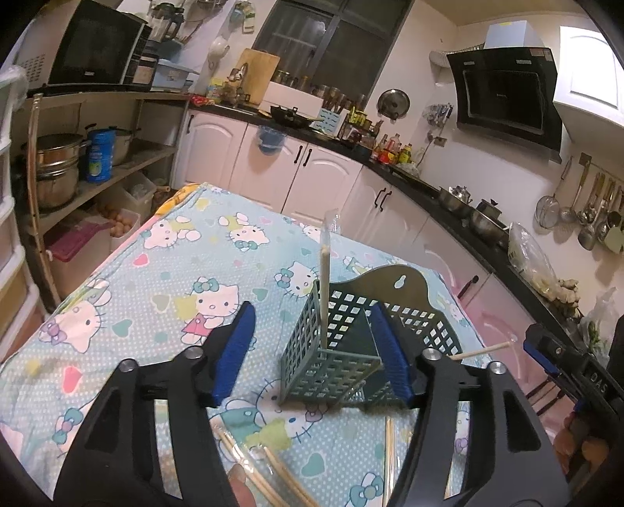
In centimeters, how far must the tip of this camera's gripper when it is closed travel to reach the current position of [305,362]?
7.9

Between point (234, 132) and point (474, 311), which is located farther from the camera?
point (234, 132)

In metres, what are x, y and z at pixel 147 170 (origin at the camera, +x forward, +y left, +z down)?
(1.222, 1.052, -0.504)

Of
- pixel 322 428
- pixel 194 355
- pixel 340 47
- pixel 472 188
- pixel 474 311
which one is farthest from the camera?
pixel 340 47

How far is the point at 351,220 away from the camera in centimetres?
156.0

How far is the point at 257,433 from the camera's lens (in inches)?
6.92

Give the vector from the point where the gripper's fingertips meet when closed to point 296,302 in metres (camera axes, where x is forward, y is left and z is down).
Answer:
(0.234, 0.023, 0.047)

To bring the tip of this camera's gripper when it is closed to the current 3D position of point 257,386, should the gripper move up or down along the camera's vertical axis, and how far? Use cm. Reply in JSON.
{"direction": "down", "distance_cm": 11.2}

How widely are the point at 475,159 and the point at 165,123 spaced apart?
2.039 metres

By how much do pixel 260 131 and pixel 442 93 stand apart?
170.1cm

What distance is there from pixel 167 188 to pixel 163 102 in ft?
2.036

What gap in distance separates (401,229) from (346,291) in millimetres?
900

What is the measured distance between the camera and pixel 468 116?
3.898ft

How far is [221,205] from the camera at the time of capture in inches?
20.26

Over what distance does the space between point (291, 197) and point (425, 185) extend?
889 mm

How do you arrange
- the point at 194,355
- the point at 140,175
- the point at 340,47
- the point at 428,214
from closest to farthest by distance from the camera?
the point at 194,355
the point at 428,214
the point at 140,175
the point at 340,47

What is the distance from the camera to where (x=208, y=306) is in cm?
28.7

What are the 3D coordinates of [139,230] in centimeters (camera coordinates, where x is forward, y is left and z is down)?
(34.8, 30.7, -3.2)

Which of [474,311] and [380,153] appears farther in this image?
[380,153]

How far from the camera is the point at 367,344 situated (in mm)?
215

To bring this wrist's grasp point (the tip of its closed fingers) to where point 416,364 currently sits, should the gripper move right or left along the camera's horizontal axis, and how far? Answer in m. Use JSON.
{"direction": "right", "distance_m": 0.037}

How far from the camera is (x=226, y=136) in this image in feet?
4.382

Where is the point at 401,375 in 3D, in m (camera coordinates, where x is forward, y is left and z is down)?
(0.071, -0.031, 0.044)

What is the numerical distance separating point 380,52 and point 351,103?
25.40 inches

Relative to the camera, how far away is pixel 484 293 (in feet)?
1.837

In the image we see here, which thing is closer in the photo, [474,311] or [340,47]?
[474,311]

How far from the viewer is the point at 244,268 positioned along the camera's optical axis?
38.0 centimetres
